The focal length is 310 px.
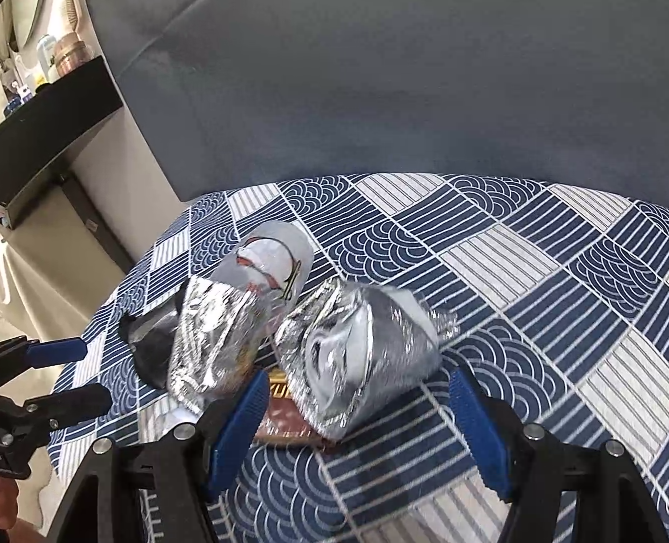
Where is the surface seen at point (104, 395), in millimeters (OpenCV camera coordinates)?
(-123, 61, 118)

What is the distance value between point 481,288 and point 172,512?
0.22 meters

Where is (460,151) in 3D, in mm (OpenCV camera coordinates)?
(129, -129, 285)

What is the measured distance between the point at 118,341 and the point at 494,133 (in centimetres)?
47.5

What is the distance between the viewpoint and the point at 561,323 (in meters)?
0.16

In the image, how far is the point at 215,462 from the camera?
6.6 centimetres

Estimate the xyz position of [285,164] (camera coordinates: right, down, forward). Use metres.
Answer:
(-0.068, -0.147, 0.399)

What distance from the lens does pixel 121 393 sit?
0.24 metres

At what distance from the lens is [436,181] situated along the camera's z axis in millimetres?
305

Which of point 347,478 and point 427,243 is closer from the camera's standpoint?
point 347,478

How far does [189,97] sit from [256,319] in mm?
391

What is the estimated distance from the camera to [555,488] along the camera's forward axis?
0.04 m

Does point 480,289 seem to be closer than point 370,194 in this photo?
Yes

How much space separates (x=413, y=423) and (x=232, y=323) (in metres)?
0.12

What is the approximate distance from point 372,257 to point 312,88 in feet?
0.68

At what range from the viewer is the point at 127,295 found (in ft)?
1.20

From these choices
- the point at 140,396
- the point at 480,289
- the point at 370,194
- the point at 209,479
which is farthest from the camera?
the point at 370,194

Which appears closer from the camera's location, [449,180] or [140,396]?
[140,396]

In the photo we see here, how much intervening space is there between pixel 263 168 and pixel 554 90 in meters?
0.38

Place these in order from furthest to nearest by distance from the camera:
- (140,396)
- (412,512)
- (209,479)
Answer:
(140,396)
(412,512)
(209,479)

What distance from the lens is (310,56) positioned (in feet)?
0.89

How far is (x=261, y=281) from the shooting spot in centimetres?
18.8

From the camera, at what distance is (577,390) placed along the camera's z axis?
0.13 meters
